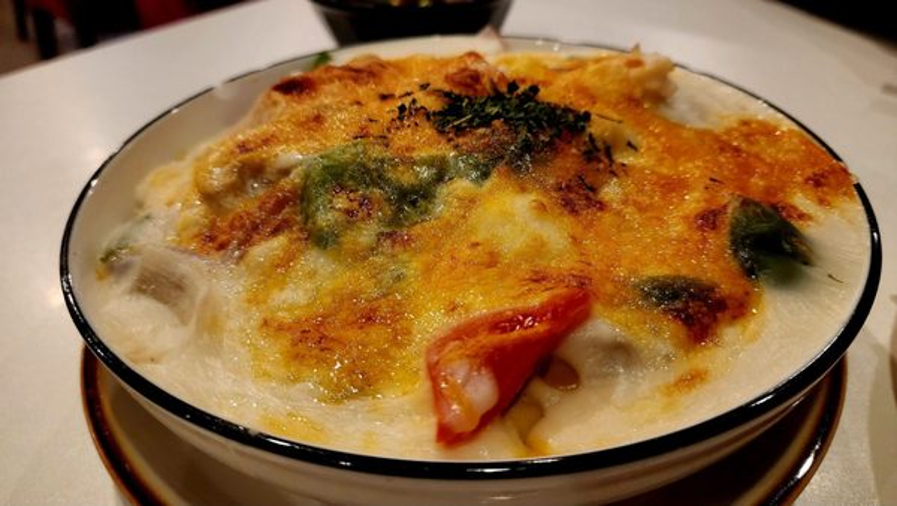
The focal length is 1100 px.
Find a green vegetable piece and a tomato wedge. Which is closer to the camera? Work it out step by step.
Green vegetable piece: pixel (377, 187), depth ≈ 26.2 cm
Tomato wedge: pixel (495, 360), depth ≈ 21.5 cm
Comparison: 21.5 < 26.2
Closer to the camera: tomato wedge
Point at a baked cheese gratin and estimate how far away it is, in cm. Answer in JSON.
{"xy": [480, 253], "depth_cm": 24.0}
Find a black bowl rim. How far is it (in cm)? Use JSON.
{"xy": [479, 467], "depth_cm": 19.4}
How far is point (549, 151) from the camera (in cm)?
27.0
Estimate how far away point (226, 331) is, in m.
0.24
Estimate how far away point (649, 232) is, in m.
0.25
